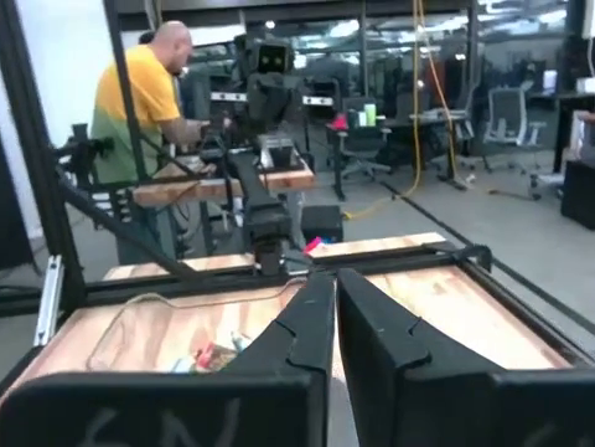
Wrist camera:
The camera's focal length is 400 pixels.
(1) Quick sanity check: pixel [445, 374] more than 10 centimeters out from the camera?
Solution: No
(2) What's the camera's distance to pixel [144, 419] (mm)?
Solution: 34 millimeters or so.
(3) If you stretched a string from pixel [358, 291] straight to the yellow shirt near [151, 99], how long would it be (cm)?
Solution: Roughly 202.0 centimeters in a straight line.
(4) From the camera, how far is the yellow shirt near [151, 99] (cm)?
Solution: Roughly 189.1 centimeters from the viewpoint.
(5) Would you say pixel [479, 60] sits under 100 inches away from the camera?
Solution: No
